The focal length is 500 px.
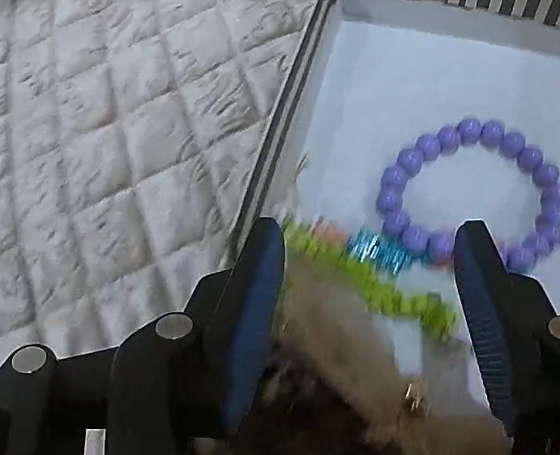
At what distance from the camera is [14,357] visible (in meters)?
0.079

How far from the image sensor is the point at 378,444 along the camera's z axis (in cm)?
13.8

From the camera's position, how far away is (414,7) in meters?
0.191

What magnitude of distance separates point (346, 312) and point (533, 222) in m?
0.082

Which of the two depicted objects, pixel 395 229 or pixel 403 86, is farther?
pixel 403 86

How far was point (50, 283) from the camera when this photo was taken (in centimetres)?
19.7

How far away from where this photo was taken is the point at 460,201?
0.177 meters

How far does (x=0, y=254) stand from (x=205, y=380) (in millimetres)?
171

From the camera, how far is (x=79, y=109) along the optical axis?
0.728 ft

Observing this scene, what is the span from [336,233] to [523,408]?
11.3cm

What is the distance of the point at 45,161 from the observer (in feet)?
0.706

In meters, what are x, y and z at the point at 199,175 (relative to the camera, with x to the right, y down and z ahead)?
(-0.033, -0.020, 0.205)

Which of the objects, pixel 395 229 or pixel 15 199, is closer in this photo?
pixel 395 229

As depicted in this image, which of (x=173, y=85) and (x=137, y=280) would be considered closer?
(x=137, y=280)

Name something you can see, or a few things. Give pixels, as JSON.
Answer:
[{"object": "purple bead bracelet", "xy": [475, 195]}, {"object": "green-and-blue bracelet", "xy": [374, 276]}]

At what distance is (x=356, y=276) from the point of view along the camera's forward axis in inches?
6.46

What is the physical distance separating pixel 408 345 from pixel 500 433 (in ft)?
0.146

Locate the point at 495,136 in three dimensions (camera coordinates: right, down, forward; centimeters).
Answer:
(8.2, -3.3, 17.7)
